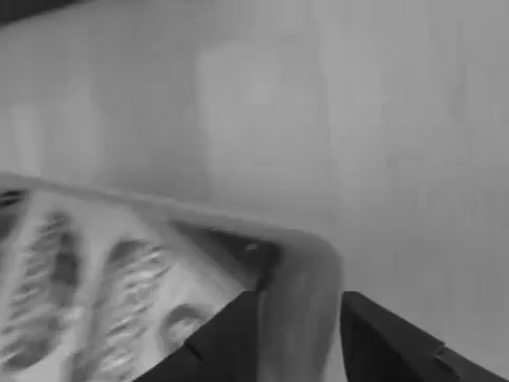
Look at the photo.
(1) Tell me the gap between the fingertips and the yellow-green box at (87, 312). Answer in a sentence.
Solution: I estimate 7.8 cm.
